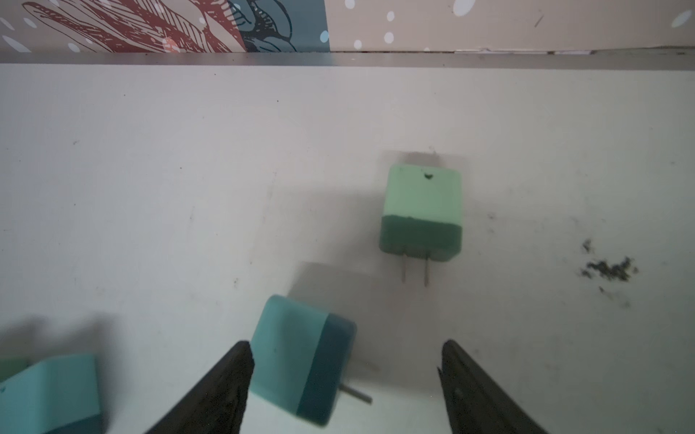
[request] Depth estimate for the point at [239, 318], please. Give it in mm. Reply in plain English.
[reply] Approximately 144 mm.
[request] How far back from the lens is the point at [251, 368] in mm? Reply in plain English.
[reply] 96 mm, roughly.
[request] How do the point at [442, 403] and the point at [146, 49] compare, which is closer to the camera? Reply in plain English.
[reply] Pretty sure it's the point at [442, 403].
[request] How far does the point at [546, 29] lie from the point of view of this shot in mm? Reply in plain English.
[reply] I'd estimate 203 mm.
